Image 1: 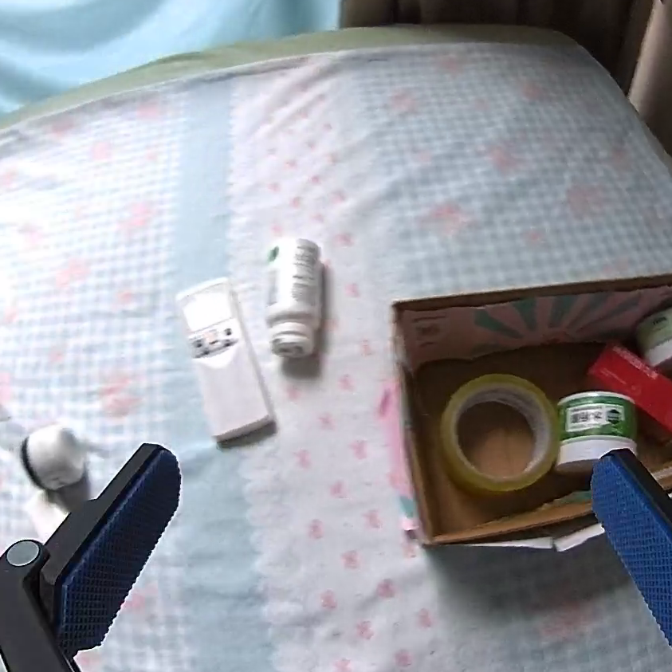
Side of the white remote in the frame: left.
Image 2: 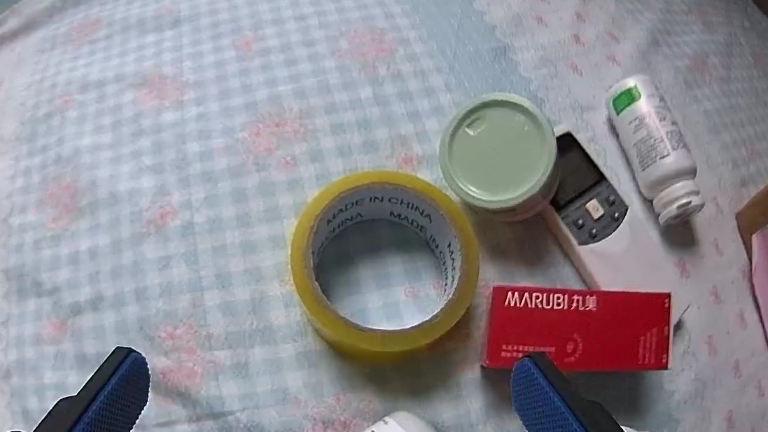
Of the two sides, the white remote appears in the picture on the right.
